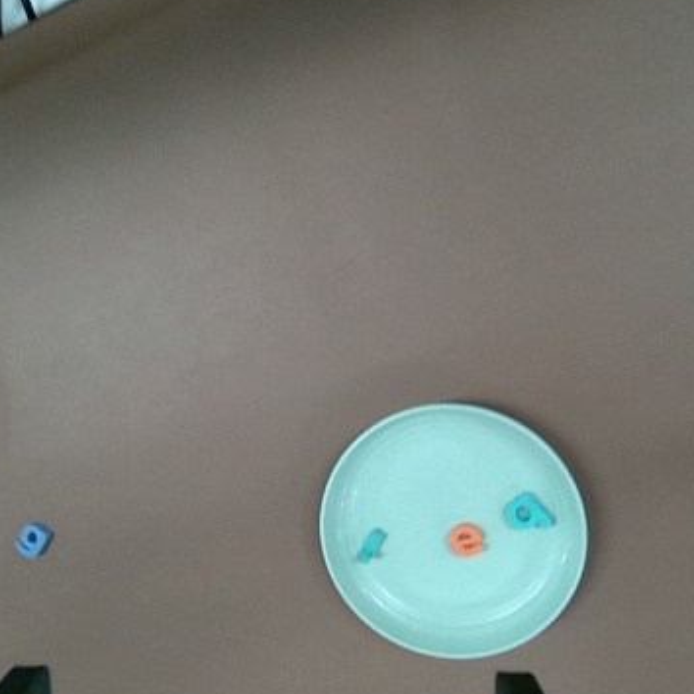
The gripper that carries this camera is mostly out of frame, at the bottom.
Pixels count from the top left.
How much farther forward along the tool axis is the blue plate @ (440,467) than the fingertips, in centimetres?
41.5
Do we move right or left to line up with the blue plate @ (440,467)?
right
